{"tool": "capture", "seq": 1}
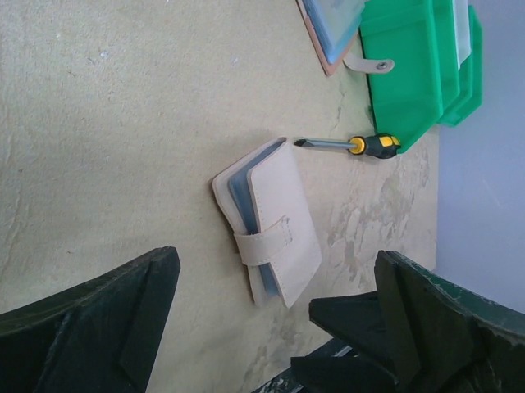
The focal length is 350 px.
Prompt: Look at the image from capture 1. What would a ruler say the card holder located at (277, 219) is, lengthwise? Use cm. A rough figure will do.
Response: 11 cm

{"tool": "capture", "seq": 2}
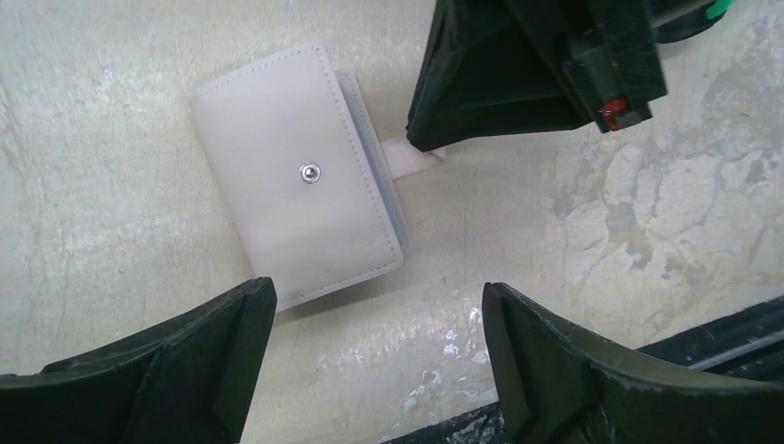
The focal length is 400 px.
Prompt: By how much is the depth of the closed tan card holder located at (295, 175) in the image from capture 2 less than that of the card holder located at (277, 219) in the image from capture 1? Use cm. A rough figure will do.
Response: 6 cm

